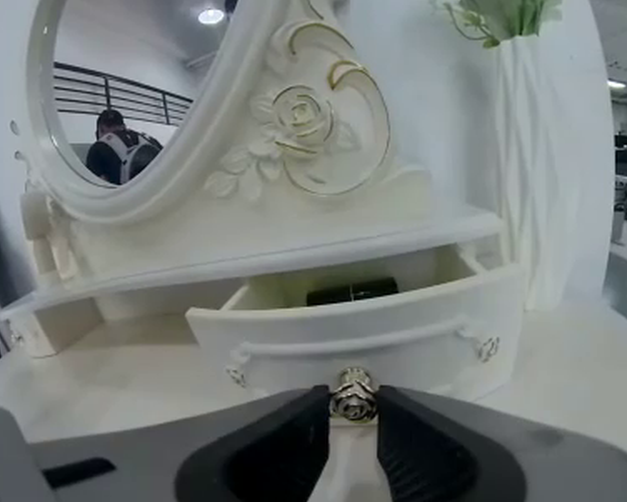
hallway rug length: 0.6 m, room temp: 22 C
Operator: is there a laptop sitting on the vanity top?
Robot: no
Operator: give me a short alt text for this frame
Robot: Gripper at the knob of a white vanity drawer
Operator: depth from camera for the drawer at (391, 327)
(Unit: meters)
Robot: 0.106m
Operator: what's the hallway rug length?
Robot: 0.6 m
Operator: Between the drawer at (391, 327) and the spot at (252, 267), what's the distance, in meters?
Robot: 0.092m
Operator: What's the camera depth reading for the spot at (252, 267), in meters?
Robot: 0.158m
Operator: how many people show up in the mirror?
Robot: one
